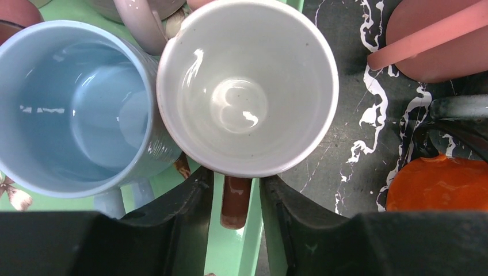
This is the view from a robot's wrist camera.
Would the handle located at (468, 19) be in the half of this photo touching the neighbouring image if the neighbour went on the left?
1) no
2) yes
1
Relative to the gripper in the camera image, which side does the pink mug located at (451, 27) leave unoccupied, left or right?
1) left
2) right
1
